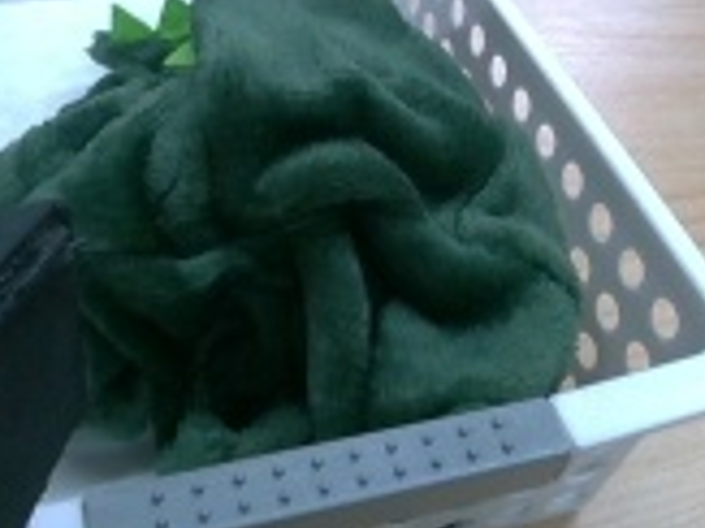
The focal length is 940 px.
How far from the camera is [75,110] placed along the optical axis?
221 mm

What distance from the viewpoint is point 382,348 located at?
0.670ft

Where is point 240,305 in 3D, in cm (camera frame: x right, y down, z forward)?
(-2.4, 0.9, 20.3)

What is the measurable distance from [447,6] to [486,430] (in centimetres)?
15.1

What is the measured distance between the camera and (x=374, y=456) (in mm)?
155

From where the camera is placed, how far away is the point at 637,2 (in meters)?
0.39

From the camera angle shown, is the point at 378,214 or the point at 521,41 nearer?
the point at 378,214

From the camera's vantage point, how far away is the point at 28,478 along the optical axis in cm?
8.5

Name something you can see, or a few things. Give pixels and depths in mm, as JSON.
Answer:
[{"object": "green cloth", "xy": [304, 218], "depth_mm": 196}, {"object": "white basket", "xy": [681, 300], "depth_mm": 193}]

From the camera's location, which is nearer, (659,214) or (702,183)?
(659,214)

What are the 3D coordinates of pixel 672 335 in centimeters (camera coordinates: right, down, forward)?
(6.6, 1.4, 19.7)

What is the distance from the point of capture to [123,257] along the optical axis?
0.19 m

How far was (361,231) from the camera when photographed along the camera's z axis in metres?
0.20

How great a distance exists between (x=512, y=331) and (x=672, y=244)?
37 millimetres

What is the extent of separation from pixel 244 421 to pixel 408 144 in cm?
7.6

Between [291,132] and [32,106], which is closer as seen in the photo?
[291,132]

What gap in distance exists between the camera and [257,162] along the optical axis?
0.19 metres
